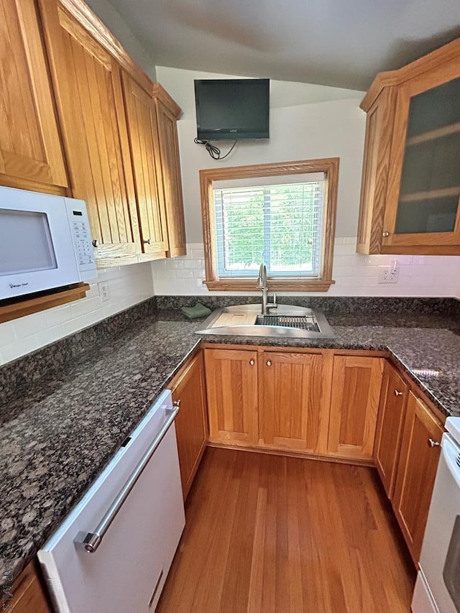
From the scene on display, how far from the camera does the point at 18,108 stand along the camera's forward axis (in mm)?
832

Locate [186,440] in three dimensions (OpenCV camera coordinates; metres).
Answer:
(-0.24, 0.73, 1.50)

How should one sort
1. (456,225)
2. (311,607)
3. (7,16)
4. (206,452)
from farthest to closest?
(206,452) → (456,225) → (311,607) → (7,16)

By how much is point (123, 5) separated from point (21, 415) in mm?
1979

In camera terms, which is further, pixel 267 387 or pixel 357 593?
pixel 267 387

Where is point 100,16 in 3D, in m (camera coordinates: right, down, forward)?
(-0.66, -1.49, 1.42)

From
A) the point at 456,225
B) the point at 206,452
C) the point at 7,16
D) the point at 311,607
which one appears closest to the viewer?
the point at 7,16

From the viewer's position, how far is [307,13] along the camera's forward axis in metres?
1.18

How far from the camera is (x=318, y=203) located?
1.99 metres

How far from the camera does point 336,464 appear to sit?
1.78 meters

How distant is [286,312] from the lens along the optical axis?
81.7 inches

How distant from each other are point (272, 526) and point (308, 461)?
0.49 meters

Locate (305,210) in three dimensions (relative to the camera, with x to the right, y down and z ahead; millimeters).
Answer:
(554, -699, 2020)

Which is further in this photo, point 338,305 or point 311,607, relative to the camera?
point 338,305

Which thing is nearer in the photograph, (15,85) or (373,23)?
(15,85)

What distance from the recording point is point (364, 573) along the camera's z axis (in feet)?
4.06

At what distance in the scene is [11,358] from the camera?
1159 mm

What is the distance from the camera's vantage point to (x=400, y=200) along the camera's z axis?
5.09 ft

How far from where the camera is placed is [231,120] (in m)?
1.82

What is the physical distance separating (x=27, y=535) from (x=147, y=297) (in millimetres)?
1758

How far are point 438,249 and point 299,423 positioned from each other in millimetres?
1285

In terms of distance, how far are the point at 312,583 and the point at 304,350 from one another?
1038mm

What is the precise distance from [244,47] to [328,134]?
71 centimetres
